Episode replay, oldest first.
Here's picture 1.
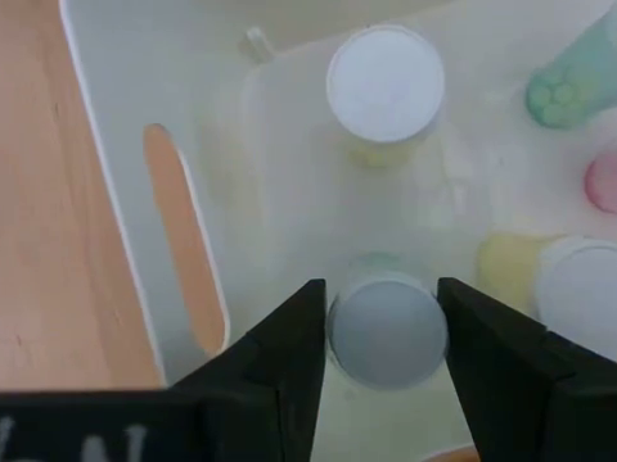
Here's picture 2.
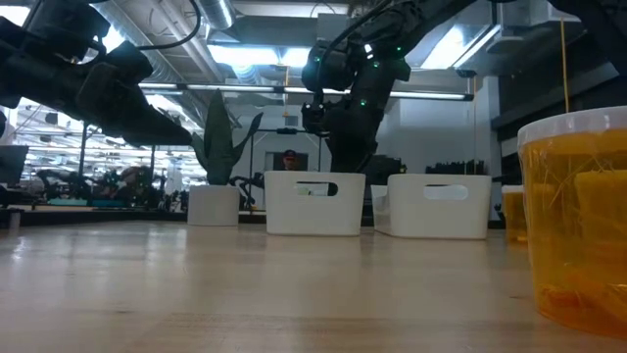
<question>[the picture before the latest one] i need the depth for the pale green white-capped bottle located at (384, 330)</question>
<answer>0.089 metres</answer>
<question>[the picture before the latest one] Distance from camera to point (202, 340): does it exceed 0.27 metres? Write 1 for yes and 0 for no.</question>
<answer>0</answer>
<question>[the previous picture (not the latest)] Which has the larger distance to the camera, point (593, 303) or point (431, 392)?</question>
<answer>Point (431, 392)</answer>
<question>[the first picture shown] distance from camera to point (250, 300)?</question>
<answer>0.161 metres</answer>
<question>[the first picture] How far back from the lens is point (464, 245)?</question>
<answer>0.148 metres</answer>
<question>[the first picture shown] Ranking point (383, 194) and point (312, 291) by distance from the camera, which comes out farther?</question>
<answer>Point (383, 194)</answer>
